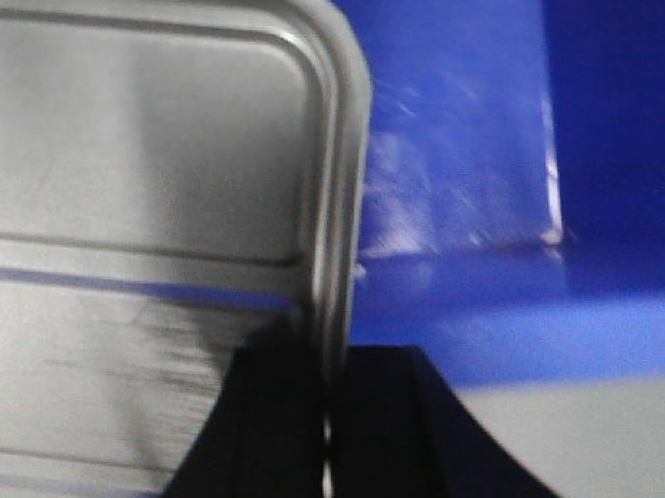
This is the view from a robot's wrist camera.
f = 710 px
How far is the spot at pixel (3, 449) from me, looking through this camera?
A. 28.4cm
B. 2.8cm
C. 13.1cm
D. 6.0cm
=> C
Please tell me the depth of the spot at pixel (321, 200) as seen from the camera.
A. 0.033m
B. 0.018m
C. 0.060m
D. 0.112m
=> D
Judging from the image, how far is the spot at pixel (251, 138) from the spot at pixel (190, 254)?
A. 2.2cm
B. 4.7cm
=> A
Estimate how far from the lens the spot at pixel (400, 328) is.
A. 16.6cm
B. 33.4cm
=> A
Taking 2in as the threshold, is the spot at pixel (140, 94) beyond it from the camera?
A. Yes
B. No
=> A
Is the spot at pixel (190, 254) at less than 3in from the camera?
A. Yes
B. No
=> B
